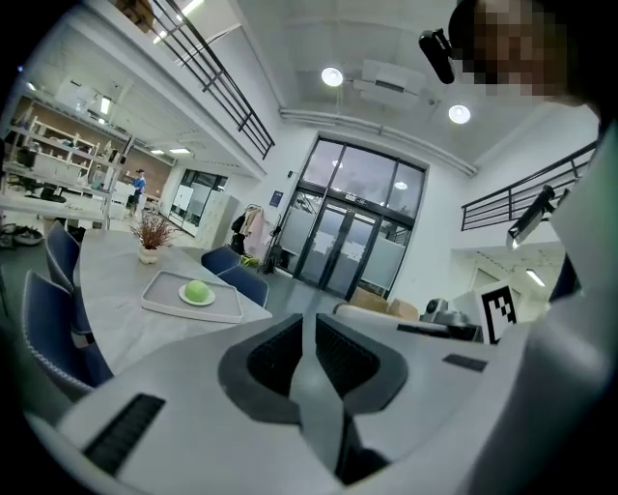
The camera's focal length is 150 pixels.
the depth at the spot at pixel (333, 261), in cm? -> 389.6 cm
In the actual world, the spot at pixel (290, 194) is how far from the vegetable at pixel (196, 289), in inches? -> 152.3 in
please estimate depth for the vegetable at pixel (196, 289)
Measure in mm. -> 470 mm
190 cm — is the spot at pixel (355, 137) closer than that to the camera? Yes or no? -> no
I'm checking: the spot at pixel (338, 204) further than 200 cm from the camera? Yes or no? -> yes
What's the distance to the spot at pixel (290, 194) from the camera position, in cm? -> 399.1 cm
